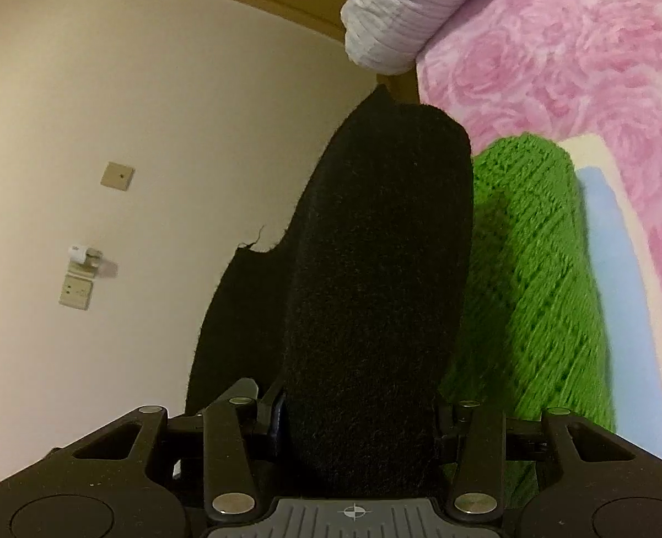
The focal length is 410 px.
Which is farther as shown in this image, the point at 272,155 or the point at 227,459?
the point at 272,155

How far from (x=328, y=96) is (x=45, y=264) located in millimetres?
1373

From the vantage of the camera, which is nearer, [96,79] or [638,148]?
[638,148]

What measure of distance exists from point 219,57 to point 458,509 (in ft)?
6.041

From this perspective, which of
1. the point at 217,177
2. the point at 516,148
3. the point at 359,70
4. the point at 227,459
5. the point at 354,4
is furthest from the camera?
the point at 359,70

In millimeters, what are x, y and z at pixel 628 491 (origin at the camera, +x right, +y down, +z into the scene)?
(50, 37, 47)

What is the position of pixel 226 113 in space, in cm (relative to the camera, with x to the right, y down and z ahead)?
(-40.6, -60.0, 146.0)

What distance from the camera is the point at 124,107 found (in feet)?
4.130

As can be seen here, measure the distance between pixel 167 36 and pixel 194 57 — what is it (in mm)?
178

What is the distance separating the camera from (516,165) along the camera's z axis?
205mm

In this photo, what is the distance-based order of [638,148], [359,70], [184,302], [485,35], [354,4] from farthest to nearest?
1. [359,70]
2. [184,302]
3. [354,4]
4. [485,35]
5. [638,148]

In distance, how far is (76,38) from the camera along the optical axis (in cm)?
124.2

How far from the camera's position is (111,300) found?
3.389 ft

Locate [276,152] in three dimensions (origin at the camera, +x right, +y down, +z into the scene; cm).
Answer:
(-20.8, -44.2, 149.8)

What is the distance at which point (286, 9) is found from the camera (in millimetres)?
1803

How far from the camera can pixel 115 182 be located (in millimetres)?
1156

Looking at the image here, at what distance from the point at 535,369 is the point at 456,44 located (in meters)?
0.528

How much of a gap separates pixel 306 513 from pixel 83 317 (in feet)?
3.791

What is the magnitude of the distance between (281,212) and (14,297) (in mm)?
929

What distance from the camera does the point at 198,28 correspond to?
5.105ft

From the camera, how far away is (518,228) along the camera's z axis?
181mm

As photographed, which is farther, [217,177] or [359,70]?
[359,70]

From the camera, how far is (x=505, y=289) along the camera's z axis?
16.9 cm
